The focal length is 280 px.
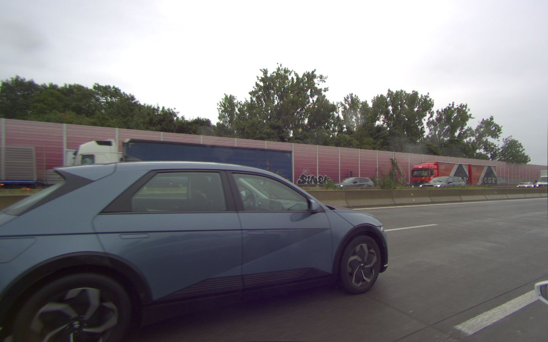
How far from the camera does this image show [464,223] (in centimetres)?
894

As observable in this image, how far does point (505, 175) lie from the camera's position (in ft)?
224

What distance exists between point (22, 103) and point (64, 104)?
7547mm

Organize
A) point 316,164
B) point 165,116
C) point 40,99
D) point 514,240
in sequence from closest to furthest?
1. point 514,240
2. point 165,116
3. point 316,164
4. point 40,99

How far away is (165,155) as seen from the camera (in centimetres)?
2031

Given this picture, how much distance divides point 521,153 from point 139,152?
85654 millimetres

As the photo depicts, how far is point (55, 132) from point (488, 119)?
88823 mm

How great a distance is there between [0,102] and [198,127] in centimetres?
4574

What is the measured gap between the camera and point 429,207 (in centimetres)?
1360

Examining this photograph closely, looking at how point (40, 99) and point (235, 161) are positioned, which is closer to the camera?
point (235, 161)

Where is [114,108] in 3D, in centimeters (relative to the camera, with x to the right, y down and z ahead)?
(-2856, -1101, 4978)

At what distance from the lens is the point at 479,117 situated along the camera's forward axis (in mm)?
73974

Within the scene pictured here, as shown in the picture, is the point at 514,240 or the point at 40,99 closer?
the point at 514,240

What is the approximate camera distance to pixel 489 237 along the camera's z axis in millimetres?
6850

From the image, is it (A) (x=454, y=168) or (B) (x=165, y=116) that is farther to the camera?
(A) (x=454, y=168)

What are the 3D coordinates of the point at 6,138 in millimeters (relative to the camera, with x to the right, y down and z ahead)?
(-21936, -2673, 22874)

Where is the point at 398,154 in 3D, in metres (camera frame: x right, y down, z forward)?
(20.82, -3.03, 47.70)

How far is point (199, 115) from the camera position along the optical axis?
1437 inches

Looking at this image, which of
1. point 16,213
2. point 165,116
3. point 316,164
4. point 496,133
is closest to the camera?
point 16,213

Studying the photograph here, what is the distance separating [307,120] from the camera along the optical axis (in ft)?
252

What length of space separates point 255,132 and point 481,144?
6184cm

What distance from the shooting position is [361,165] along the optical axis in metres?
43.2

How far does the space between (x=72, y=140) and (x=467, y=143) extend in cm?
8376
